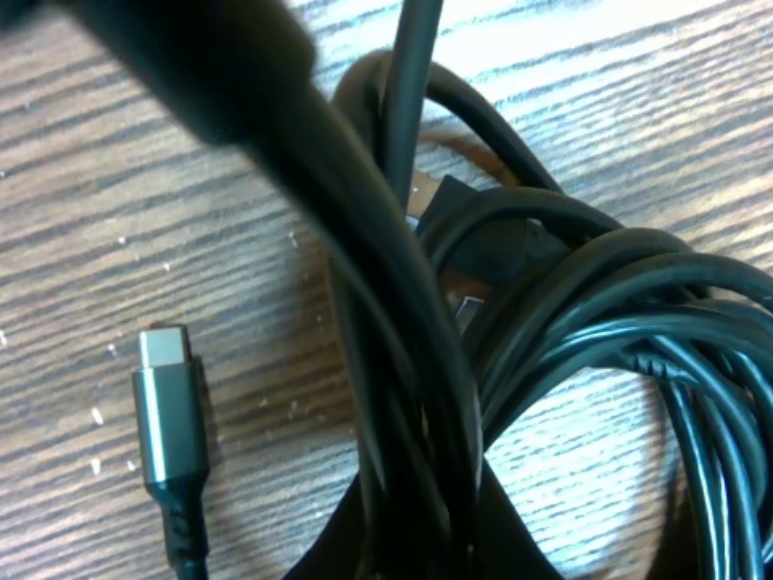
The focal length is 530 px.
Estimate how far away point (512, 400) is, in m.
0.094
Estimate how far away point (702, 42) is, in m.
0.100
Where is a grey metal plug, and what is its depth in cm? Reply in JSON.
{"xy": [166, 421], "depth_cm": 10.1}
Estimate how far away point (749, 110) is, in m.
0.103
